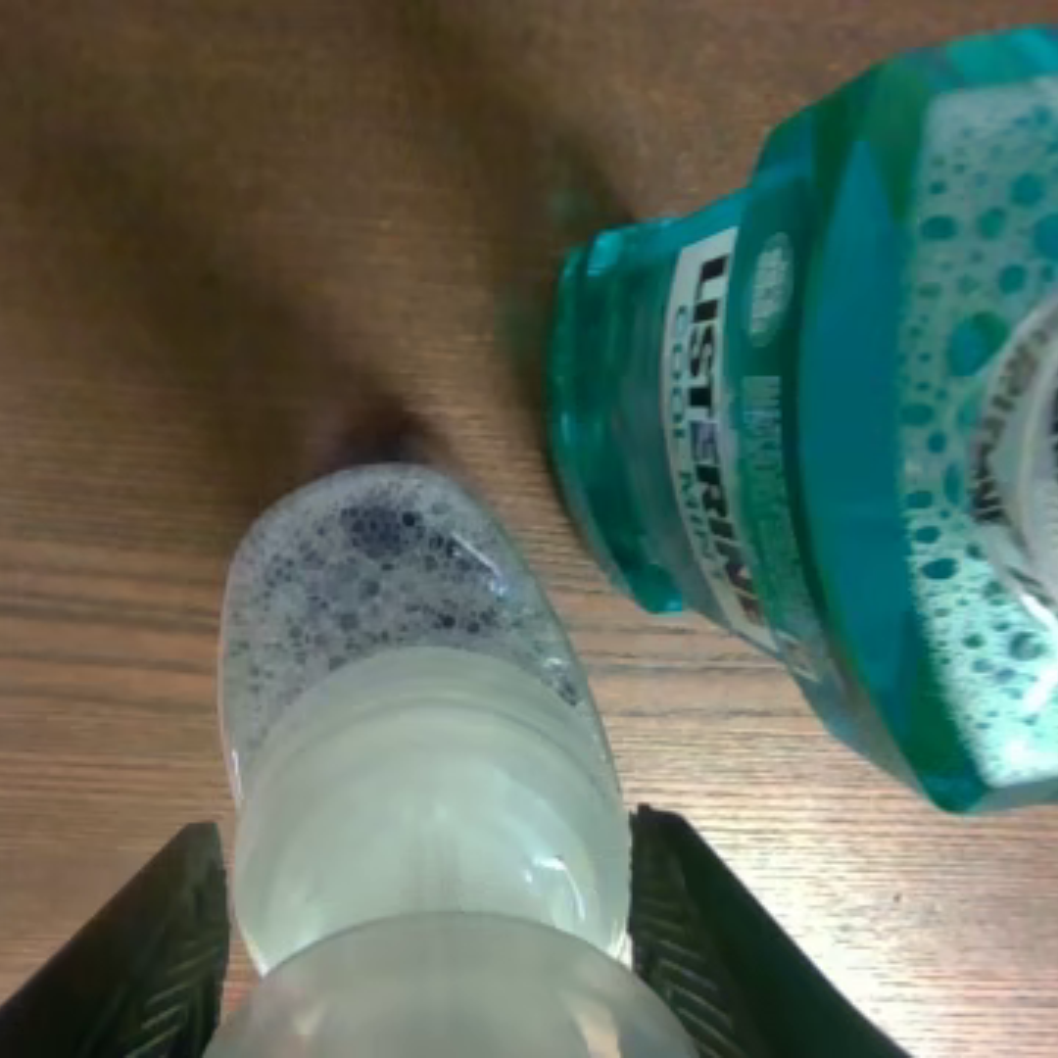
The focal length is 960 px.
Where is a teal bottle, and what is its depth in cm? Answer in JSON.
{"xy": [783, 333], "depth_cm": 9.6}
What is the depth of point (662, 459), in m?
0.146
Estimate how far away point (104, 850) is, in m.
0.225
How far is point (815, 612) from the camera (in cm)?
9.9
